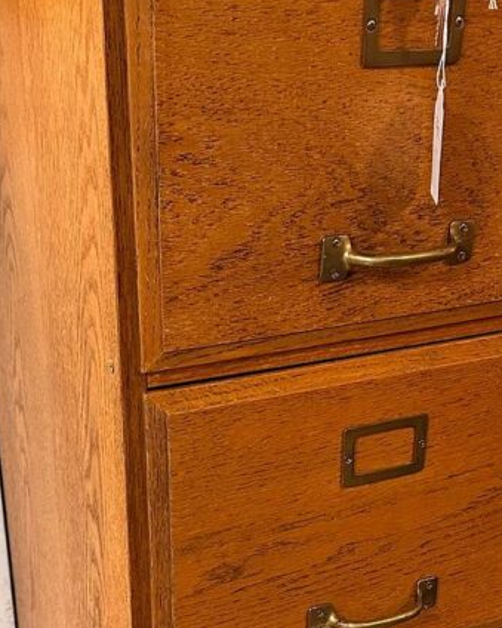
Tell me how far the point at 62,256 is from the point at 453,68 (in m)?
0.34

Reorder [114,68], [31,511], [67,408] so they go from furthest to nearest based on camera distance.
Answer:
[31,511], [67,408], [114,68]

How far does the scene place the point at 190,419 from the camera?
34.5 inches

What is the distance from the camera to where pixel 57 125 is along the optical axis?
90 cm

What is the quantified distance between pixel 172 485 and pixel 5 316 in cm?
37

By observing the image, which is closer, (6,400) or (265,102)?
(265,102)

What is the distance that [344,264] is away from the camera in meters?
0.89

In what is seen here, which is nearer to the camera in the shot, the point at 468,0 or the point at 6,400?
the point at 468,0

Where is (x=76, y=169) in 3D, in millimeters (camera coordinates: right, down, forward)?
(-130, -105, 874)

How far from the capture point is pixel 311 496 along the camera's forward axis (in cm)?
95

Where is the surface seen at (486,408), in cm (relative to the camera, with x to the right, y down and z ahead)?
(21, 8, 101)

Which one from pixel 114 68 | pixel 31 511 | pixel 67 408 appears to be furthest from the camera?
pixel 31 511

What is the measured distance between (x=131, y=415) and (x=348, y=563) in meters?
0.26

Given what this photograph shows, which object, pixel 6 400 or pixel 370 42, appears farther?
pixel 6 400

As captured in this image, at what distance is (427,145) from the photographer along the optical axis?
0.91 metres

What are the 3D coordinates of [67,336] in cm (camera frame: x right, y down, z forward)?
(-15, 2, 97)

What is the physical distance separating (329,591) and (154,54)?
479 mm

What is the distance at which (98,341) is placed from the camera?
0.88 metres

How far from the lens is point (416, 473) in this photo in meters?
1.00

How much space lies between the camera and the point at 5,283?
1.15 meters

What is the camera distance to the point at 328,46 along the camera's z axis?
2.78 feet

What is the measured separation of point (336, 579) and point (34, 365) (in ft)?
1.17

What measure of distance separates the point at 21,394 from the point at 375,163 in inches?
18.6
